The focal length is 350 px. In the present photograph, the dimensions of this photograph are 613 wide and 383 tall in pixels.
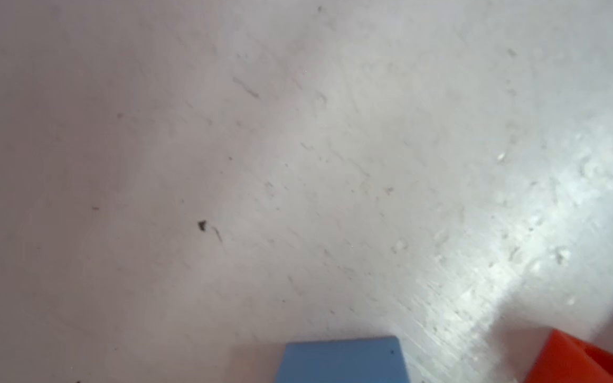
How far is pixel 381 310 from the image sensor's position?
0.091 meters

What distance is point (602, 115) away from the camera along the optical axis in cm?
7.8

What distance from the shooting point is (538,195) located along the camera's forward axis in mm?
82

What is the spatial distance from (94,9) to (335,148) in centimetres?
6.3

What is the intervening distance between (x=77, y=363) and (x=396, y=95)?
0.111 metres

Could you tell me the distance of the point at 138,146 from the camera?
0.094 meters

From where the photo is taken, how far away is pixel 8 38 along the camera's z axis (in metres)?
0.095

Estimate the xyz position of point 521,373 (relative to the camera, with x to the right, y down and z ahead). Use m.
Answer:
(0.060, 0.047, 0.089)

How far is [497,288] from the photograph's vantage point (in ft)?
0.284

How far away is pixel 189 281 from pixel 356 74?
0.065 m

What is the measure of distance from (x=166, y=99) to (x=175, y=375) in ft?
0.230

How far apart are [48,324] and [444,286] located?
10.9 centimetres

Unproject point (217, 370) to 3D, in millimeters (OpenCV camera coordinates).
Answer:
(-25, 47, 99)

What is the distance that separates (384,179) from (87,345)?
0.305 feet

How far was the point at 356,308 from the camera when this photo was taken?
0.301ft

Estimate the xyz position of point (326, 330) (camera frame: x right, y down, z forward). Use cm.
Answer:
(0.6, 3.6, 9.3)

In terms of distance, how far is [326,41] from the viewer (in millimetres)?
85

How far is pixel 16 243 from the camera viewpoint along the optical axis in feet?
0.331
